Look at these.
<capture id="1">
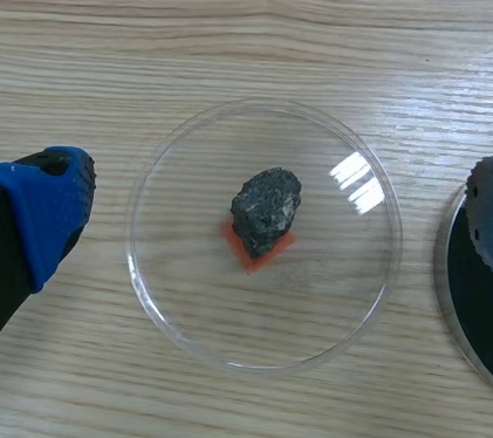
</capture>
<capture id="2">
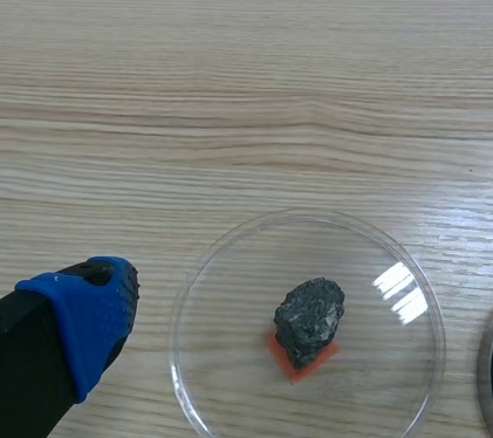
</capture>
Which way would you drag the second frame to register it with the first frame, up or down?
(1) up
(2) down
1
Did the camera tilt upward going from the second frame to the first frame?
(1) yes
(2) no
2
